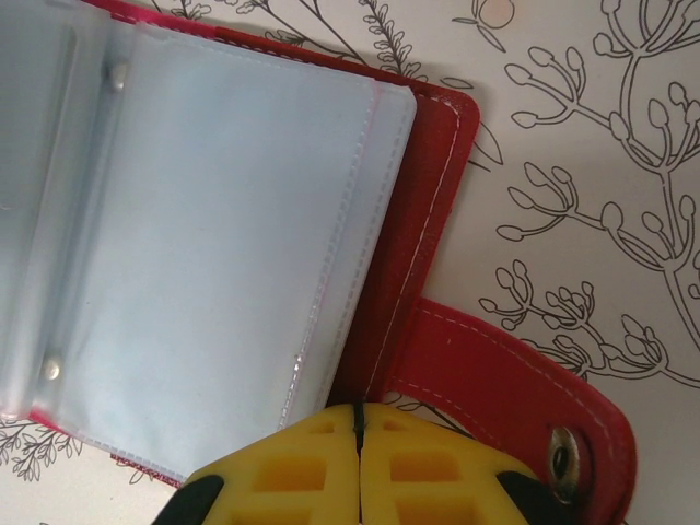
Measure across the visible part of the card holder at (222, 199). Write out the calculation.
Real size ≈ 9.6 cm
Edges: (105, 447), (211, 42)
Apparent size = √((211 - 105)² + (447 - 42)²) = 419 px
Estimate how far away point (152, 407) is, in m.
0.093
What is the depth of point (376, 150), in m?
0.080
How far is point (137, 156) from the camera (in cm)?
8.9
